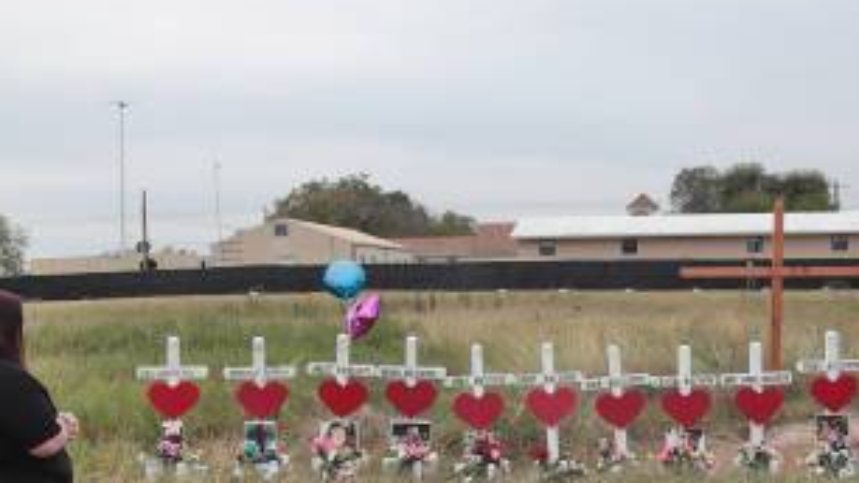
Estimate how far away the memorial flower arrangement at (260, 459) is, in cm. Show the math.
Edge pixels: (234, 461), (288, 461)
Actual span ≈ 36.0 cm
Span in pixels = 288 − 234 = 54 px
Focal length ≈ 1340 px
Depth = focal length × actual span ÷ span in pixels = 1340 × 36.0 ÷ 54 = 893.3 cm
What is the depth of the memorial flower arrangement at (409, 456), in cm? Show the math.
Edge pixels: (384, 459), (435, 460)
Actual span ≈ 33.9 cm
Span in pixels = √((435 − 384)² + (460 − 459)²) = 51 px
Depth = focal length × actual span ÷ span in pixels = 1340 × 33.9 ÷ 51 = 890.7 cm
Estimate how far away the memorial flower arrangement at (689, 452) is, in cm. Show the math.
Edge pixels: (657, 456), (714, 456)
Actual span ≈ 37.7 cm
Span in pixels = 714 − 657 = 57 px
Depth = focal length × actual span ÷ span in pixels = 1340 × 37.7 ÷ 57 = 886.3 cm
